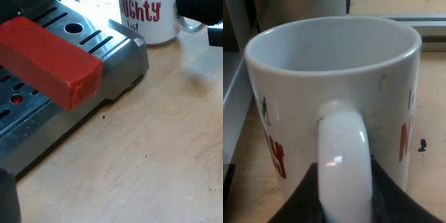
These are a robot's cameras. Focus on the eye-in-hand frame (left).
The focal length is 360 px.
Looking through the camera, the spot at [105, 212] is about 12.4 in away.
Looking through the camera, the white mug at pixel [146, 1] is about 16.6 in away.
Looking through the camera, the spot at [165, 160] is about 13.9 in away.
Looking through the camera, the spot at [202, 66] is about 17.9 in away.
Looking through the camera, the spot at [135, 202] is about 12.7 in away.
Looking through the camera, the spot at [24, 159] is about 12.2 in away.
